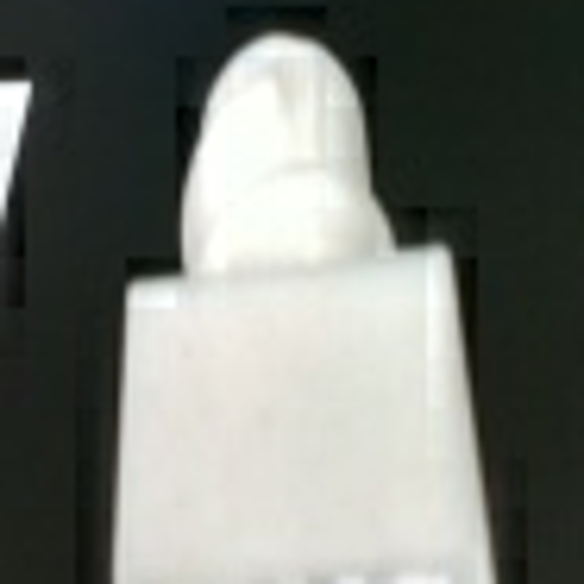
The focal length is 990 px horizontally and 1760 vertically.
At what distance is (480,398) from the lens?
0.20 m

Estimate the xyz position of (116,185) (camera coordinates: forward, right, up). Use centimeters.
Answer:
(22.4, -4.0, 1.4)

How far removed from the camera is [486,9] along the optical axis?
24.0 centimetres

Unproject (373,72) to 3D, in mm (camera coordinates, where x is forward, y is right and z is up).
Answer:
(233, 19, 29)

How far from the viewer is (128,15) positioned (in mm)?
248

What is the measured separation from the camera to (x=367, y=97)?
0.754 feet

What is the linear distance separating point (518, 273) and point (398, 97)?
3.9 centimetres

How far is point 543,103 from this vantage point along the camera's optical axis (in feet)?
0.74

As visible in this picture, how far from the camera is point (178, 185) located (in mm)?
223

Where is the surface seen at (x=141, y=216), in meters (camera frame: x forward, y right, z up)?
(0.220, -0.034, 0.009)

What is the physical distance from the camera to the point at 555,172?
0.22 meters

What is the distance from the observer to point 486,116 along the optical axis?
22.5cm

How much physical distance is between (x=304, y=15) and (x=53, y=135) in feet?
0.21

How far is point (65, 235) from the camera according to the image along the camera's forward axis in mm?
219
